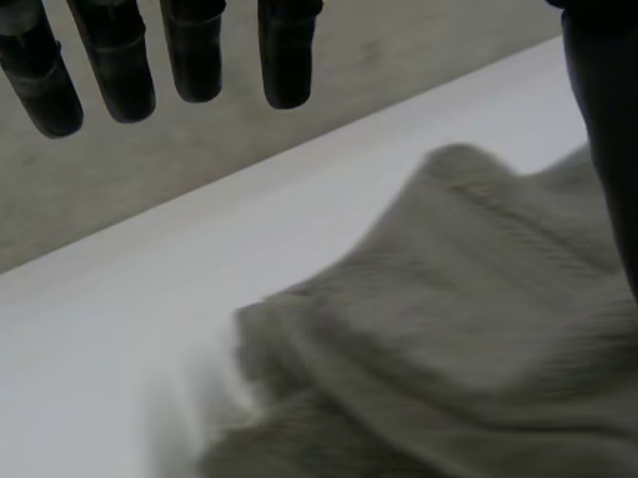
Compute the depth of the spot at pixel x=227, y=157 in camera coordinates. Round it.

Somewhere near 71 cm.

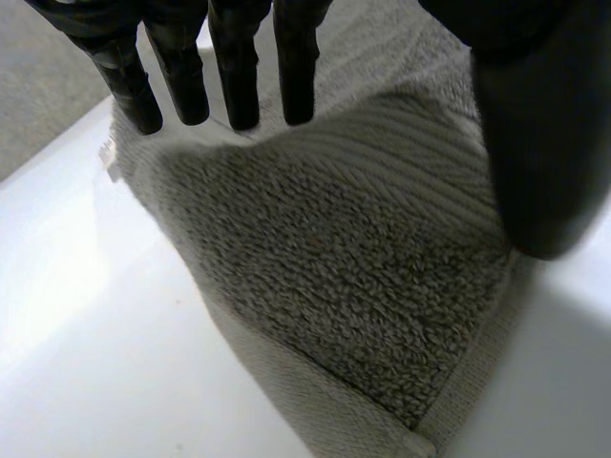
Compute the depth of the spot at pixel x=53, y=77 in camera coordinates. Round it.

Somewhere near 59 cm.

